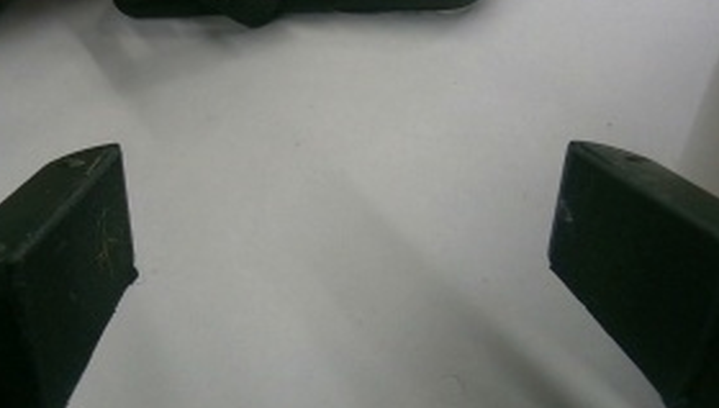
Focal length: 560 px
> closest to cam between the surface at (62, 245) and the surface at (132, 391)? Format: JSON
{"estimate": "surface at (62, 245)"}
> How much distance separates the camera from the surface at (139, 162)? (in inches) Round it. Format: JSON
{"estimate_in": 8}
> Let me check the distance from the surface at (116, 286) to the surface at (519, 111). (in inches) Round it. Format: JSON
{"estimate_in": 5}
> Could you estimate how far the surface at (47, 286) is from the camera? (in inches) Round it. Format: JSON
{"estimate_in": 3}
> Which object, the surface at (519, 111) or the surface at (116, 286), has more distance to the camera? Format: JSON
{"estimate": "surface at (519, 111)"}
